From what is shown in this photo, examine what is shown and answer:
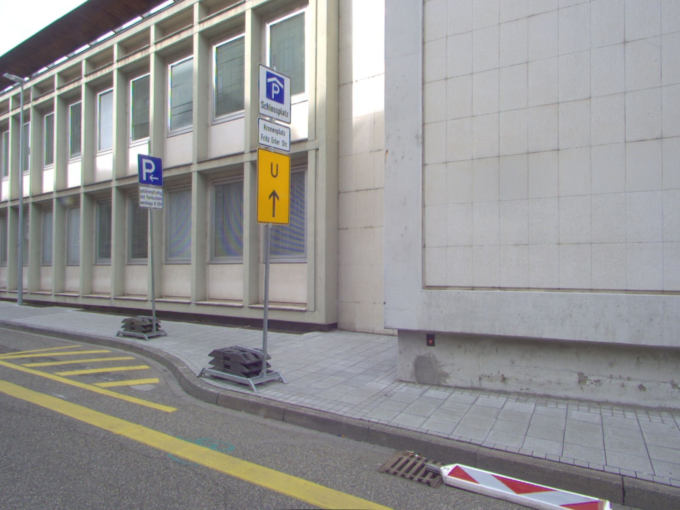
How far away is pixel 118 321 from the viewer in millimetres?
10956

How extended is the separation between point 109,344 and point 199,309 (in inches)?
108

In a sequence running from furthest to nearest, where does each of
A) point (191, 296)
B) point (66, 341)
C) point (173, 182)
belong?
point (173, 182), point (191, 296), point (66, 341)

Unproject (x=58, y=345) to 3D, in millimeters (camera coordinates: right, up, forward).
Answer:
(-5868, -1818, 8447)

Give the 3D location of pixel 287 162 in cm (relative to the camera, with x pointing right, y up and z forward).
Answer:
(-69, 116, 549)

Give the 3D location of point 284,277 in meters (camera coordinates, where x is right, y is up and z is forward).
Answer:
(-1.34, -0.53, 10.06)

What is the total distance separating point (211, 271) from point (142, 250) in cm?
413

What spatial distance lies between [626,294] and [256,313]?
7601 millimetres

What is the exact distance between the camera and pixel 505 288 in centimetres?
495

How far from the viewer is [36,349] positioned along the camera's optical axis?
7816mm

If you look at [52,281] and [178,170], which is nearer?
[178,170]

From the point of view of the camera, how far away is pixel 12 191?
1732 cm

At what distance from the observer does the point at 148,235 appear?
46.6 feet

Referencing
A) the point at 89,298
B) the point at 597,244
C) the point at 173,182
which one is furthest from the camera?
the point at 89,298

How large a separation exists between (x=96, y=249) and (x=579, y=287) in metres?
14.9

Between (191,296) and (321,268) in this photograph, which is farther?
(191,296)

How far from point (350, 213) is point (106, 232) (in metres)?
10.1

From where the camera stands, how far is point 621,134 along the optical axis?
14.8 feet

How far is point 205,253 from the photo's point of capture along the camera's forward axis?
11.5 m

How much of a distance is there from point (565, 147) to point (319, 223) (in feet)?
17.7

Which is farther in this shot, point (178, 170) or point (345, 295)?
point (178, 170)

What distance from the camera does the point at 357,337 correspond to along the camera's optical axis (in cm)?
874

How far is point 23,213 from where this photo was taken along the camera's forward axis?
1617 centimetres
